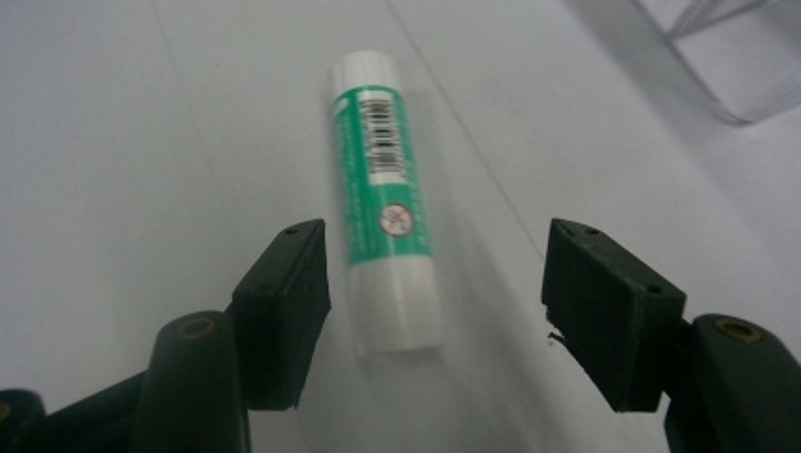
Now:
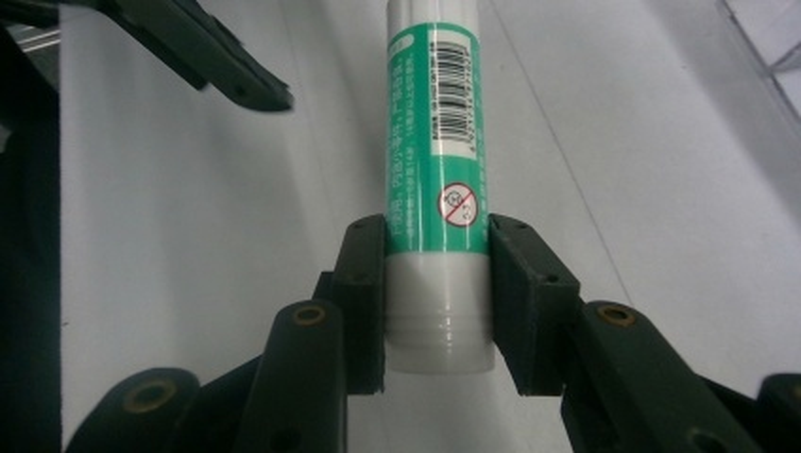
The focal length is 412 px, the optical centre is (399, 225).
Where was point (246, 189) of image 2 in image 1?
[115, 146]
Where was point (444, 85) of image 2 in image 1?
moved
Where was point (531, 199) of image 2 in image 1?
hidden
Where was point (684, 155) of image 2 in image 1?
[541, 51]
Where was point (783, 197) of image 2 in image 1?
[632, 75]
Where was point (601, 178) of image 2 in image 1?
[466, 82]
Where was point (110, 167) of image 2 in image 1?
out of view
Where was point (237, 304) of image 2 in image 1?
[114, 258]
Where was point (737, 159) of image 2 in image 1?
[589, 47]
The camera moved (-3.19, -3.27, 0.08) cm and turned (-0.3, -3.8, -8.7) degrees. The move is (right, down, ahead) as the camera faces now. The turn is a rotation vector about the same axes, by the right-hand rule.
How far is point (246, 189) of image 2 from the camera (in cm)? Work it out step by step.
In image 1: (115, 146)
Lens distortion: small
With the camera's turn undone = (115, 146) rotated by (0.3, 3.8, 8.7) degrees = (168, 109)
Shift in y = 109 − 189 = -80 px
Pixels from centre = 109 − 225 = -116 px
Depth = (focal length × move down − pixels from centre × move ahead) ÷ shift = (412 × (-3.27) − (-116) × 0.08) ÷ (-80) = (-1347.24 − (-9.28)) ÷ (-80) = -1337.96 ÷ (-80) = 16.7 cm
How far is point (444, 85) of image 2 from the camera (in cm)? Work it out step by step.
In image 1: it moved, so can't triangulate
Depth ≈ 8.3 cm
